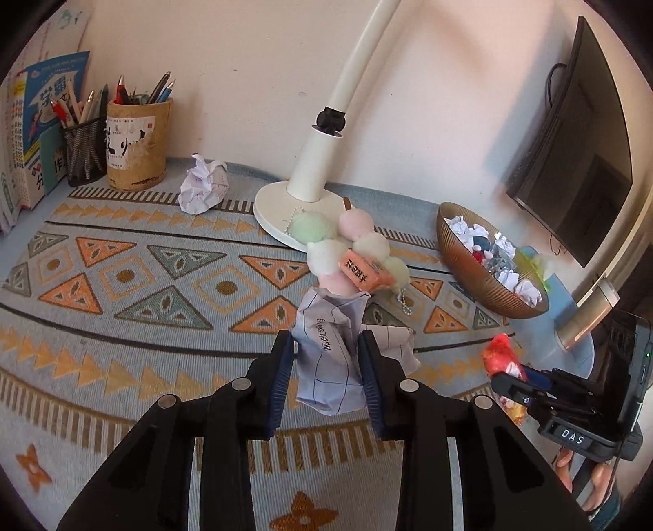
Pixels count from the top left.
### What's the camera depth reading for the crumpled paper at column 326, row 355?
0.103 m.

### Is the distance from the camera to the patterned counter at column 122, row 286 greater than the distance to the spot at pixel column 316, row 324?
Yes.

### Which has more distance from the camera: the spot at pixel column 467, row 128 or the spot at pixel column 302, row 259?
The spot at pixel column 467, row 128.

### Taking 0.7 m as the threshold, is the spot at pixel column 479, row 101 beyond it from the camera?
No.

